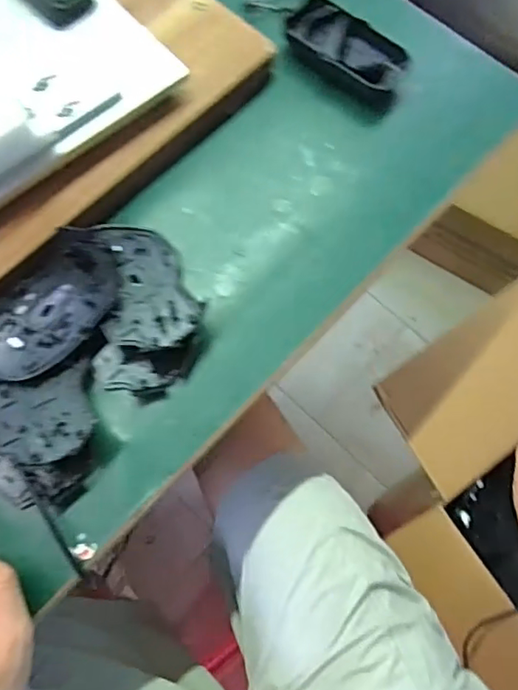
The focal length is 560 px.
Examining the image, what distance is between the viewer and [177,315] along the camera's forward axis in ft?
1.274

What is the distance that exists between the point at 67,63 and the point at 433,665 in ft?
1.899

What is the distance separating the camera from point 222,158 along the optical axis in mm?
461

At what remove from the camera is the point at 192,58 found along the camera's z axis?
44.7 cm

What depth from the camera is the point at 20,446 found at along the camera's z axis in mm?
351

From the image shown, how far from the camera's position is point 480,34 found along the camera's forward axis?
111.8 cm

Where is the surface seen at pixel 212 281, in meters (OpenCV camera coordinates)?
(-0.036, -0.049, 0.426)

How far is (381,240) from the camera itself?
17.81 inches

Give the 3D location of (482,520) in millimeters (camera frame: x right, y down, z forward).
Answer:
(289, 228, 728)

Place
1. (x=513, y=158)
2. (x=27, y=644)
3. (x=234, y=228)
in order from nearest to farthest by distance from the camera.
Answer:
(x=27, y=644)
(x=234, y=228)
(x=513, y=158)

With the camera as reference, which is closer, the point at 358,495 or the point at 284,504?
the point at 284,504

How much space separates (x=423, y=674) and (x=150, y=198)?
459mm

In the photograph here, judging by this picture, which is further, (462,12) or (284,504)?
(462,12)

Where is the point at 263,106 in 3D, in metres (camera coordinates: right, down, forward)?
(0.003, -0.205, 0.474)

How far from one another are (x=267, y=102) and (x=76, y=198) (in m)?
0.186

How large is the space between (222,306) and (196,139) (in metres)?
0.145

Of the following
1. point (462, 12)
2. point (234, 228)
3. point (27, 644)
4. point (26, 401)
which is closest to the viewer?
point (27, 644)

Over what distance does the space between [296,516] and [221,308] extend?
22.0cm

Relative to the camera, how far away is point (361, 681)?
0.473 m

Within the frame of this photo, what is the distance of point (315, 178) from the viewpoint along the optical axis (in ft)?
1.503

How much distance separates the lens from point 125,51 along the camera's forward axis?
16.68 inches

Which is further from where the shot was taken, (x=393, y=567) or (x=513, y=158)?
(x=513, y=158)

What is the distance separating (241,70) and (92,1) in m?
0.127
